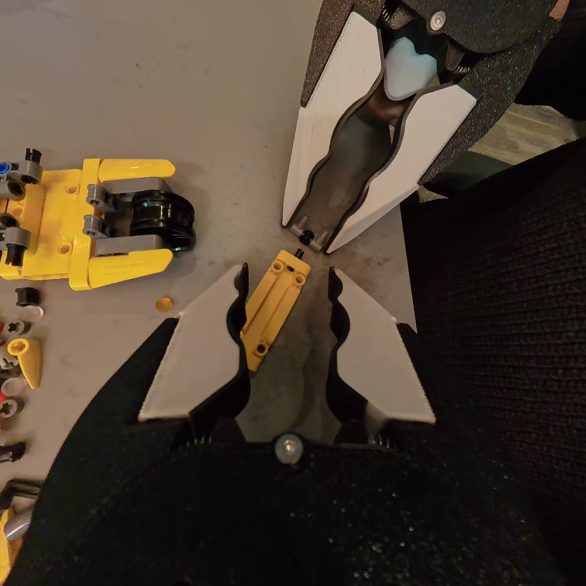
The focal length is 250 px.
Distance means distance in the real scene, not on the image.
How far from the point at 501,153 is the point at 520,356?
198.6 centimetres

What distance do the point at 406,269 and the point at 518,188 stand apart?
3.63 inches

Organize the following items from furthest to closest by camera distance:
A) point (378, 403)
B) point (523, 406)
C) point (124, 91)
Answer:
point (124, 91) → point (523, 406) → point (378, 403)

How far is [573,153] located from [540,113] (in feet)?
8.119

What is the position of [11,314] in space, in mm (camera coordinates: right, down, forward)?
(-135, 10, 118)

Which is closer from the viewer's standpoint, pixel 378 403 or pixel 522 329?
pixel 378 403

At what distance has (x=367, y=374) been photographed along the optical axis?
2.86 inches

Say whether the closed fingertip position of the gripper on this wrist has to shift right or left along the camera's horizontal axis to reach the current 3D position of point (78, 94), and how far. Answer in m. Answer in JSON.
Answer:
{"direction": "left", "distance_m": 0.134}

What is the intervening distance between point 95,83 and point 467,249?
0.896 ft

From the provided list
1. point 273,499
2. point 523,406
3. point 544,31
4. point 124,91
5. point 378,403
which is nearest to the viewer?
point 273,499

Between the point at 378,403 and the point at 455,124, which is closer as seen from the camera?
the point at 378,403

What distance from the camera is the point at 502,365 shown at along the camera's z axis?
14.1 cm

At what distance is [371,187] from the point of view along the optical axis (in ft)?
0.452

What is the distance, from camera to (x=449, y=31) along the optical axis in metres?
0.105

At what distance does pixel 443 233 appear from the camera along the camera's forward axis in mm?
200

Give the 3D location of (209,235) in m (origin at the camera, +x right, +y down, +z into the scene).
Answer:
(-0.052, -0.036, 0.153)

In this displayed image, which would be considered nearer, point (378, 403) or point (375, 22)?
point (378, 403)

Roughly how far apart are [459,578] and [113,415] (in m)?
0.075

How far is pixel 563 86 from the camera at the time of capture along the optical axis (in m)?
0.196

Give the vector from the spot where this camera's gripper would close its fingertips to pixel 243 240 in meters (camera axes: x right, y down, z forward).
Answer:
(-0.032, -0.020, 0.006)

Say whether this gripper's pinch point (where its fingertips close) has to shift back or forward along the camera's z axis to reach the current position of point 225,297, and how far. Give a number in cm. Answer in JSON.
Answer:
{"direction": "back", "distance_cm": 4.8}

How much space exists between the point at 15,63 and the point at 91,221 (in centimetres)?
13.5

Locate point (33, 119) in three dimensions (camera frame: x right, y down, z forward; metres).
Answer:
(-0.151, -0.101, 0.143)

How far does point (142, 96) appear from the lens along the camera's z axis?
16.5cm

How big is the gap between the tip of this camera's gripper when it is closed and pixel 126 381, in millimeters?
103

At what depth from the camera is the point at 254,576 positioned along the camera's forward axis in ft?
0.122

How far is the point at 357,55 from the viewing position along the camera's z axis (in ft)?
0.376
